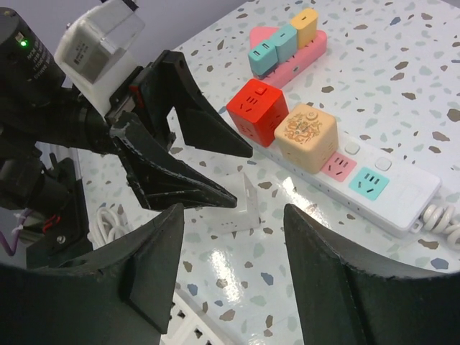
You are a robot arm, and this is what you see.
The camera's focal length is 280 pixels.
| the beige cube at (x=307, y=136) real width | 7.3 centimetres |
| the red cube socket at (x=257, y=109) depth (from camera) | 36.2 centimetres |
| depth to the pink block at (x=307, y=55) | 46.6 centimetres |
| Distance (the beige cube at (x=307, y=136), the red cube socket at (x=257, y=109)) | 7.9 centimetres |
